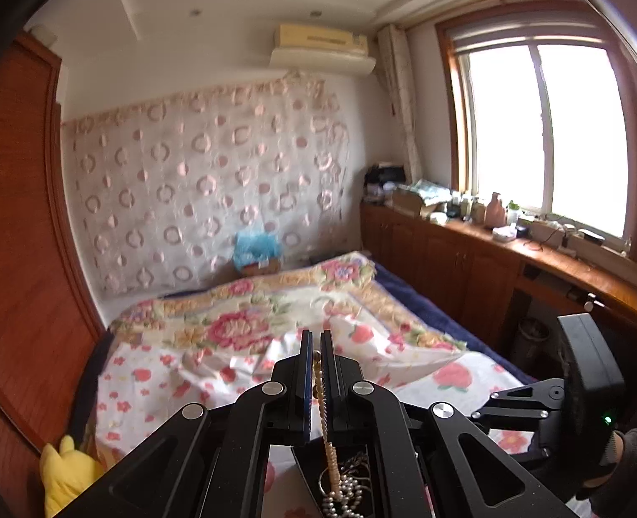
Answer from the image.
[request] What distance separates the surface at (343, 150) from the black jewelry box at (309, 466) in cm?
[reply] ~218cm
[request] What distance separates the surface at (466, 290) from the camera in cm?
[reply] ~138cm
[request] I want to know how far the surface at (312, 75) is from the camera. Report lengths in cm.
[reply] ~175cm
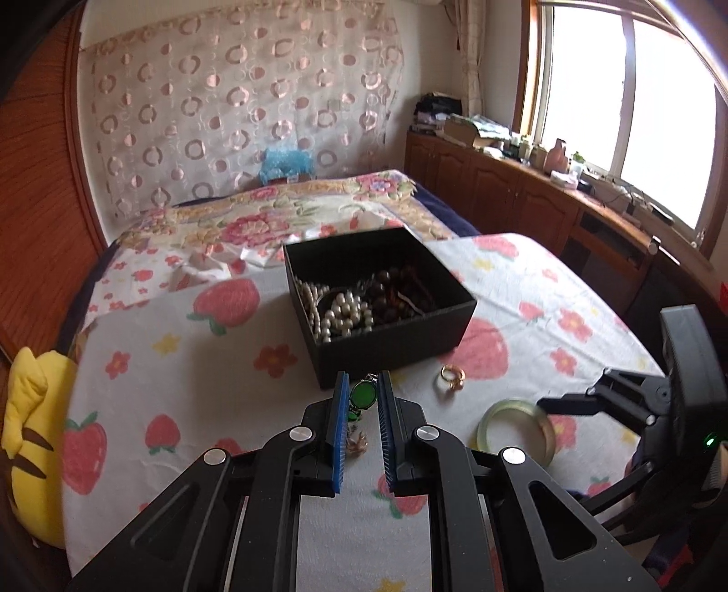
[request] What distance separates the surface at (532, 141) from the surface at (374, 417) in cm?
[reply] ~204cm
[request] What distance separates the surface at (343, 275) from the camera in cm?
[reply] ~29cm
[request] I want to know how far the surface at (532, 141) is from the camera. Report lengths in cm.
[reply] ~138cm
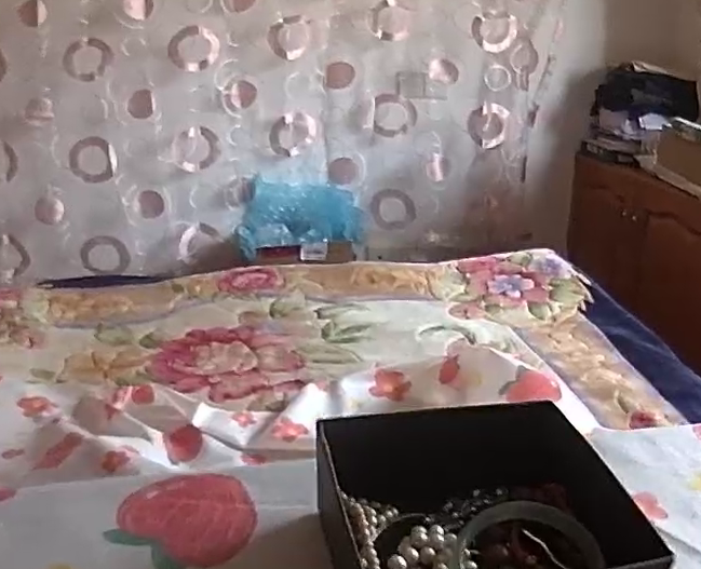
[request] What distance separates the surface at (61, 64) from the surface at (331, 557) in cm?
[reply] ~196cm
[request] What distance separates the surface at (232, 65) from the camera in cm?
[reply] ~198cm
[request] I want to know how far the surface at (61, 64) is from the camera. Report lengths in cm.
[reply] ~184cm
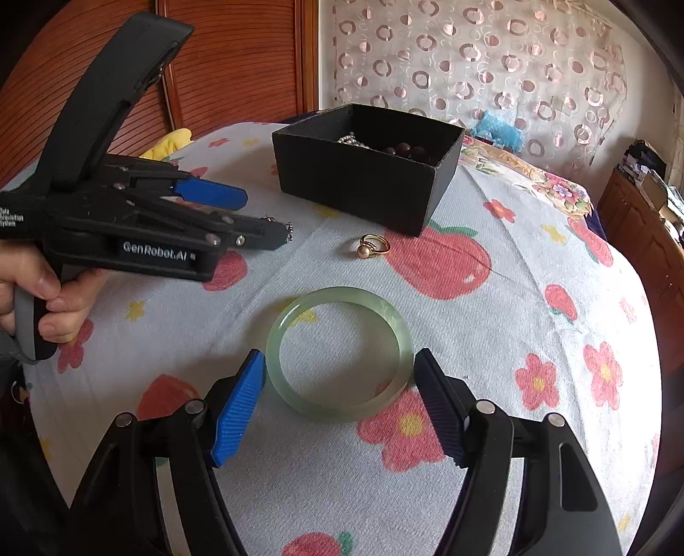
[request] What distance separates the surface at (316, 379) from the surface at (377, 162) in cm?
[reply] ~13cm
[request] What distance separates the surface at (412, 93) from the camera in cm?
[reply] ~154cm
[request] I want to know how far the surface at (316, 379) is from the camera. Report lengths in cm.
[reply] ~12cm
